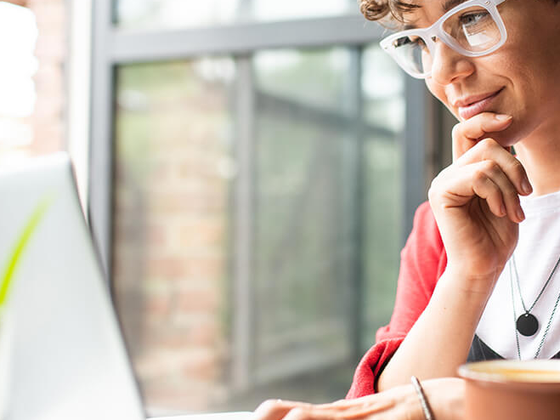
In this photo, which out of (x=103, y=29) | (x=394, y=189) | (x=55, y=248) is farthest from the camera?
(x=103, y=29)

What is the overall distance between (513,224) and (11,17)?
90.0 inches

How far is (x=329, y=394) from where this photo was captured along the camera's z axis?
2447 mm

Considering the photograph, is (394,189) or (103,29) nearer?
(394,189)

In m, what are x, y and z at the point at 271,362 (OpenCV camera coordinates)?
(-0.03, 0.51, 2.58)

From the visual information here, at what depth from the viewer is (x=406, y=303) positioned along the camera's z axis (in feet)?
4.06

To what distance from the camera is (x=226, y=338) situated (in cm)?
265

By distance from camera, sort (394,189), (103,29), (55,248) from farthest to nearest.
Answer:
(103,29) > (394,189) > (55,248)

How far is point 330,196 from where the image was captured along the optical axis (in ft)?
8.15

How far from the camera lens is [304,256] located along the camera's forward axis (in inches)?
99.6

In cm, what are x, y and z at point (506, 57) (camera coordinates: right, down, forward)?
(32, -21, 103)

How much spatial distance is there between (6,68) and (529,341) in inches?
88.7

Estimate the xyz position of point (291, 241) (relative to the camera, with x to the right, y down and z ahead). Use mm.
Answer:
(41, 106, 2550)

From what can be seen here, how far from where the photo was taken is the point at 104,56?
110 inches

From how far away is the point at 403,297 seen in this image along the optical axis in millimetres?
1250

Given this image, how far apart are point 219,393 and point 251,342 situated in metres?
0.21

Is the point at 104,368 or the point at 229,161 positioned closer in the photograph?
the point at 104,368

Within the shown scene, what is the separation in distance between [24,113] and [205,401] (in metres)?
1.22

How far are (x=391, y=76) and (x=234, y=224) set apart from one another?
75 centimetres

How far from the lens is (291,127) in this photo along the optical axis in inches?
100

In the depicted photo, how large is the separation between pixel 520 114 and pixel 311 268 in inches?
59.2

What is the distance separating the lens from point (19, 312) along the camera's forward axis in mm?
587

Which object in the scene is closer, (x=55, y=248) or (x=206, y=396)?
(x=55, y=248)
